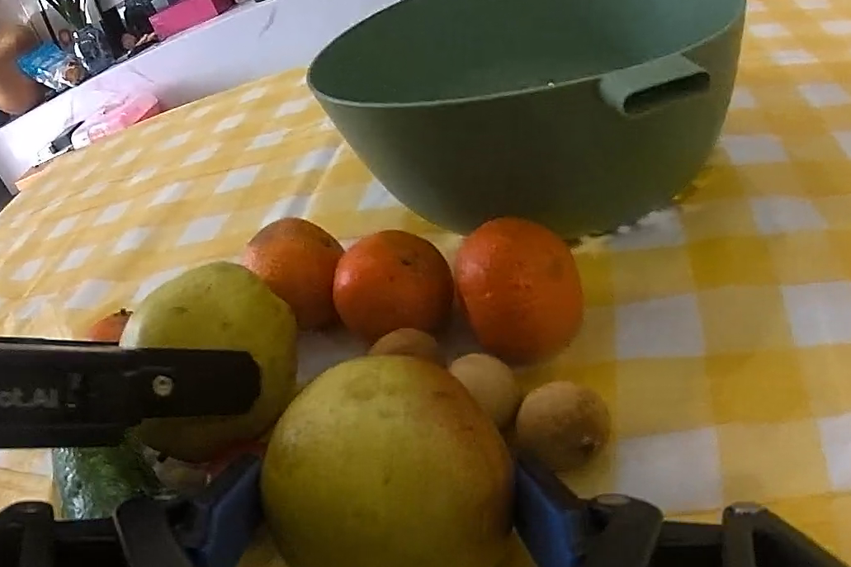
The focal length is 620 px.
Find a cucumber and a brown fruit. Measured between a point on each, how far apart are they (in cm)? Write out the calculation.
Cucumber: at (93, 479), depth ≈ 18.0 cm
Brown fruit: at (561, 419), depth ≈ 16.0 cm
Offset in the image plane ≈ 14.5 cm
Depth offset = 18.0 - 16.0 = 2.0 cm
Straight-line distance = sqrt(offset in the image plane^2 + depth offset^2) = sqrt(14.5^2 + 2.0^2) = 14.6 cm
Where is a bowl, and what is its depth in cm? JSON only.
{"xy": [561, 95], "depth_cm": 17.0}
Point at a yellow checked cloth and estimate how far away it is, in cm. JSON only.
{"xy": [832, 341], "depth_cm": 16.4}
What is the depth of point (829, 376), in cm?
15.6
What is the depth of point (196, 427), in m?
0.183
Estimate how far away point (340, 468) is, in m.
0.113
